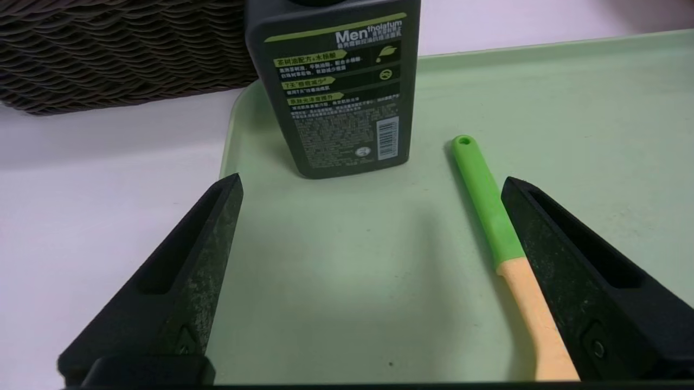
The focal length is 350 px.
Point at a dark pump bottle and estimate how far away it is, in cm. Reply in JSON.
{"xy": [333, 46], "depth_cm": 12.6}
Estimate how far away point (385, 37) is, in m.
0.126
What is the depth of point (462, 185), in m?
0.195
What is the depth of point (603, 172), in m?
0.191
